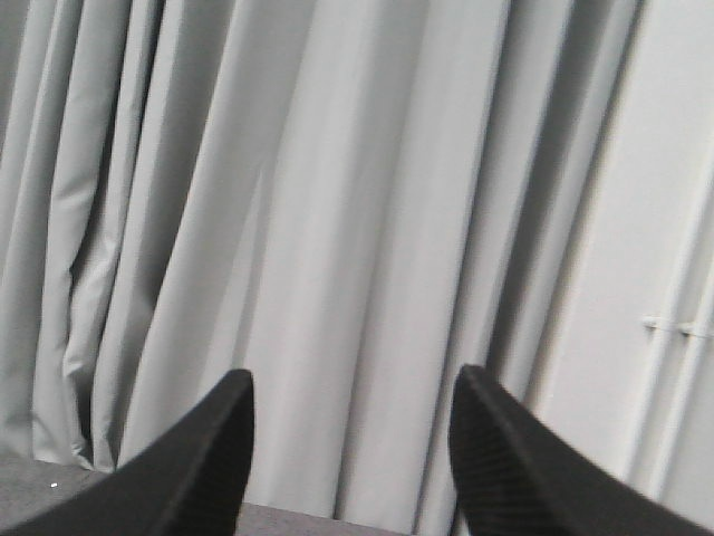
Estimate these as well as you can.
[request] Calculate the distance from the point at (364, 401) to the point at (386, 354). Measure in m.
[reply] 0.073
[request] Give the depth of the point at (386, 354) relative to the camera. Measure in m.
[reply] 0.737
[request] Can you tell how far the point at (498, 29) is from the camera? Measure in m.
[reply] 0.675
